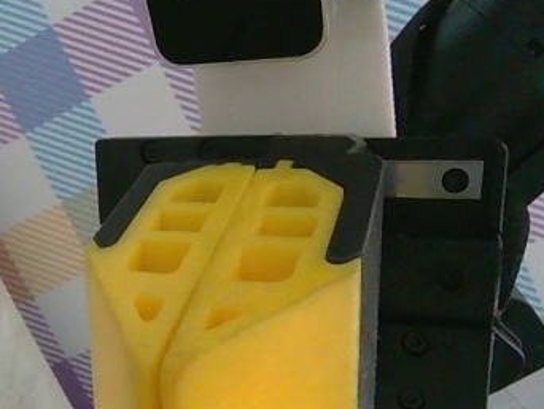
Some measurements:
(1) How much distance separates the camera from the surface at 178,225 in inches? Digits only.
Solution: 4.7
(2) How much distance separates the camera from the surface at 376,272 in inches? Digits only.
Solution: 4.8
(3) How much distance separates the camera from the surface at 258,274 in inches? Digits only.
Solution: 4.2
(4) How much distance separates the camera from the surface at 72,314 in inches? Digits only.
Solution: 28.7
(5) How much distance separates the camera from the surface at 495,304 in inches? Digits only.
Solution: 6.1
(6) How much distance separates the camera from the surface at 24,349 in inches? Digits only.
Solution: 24.6
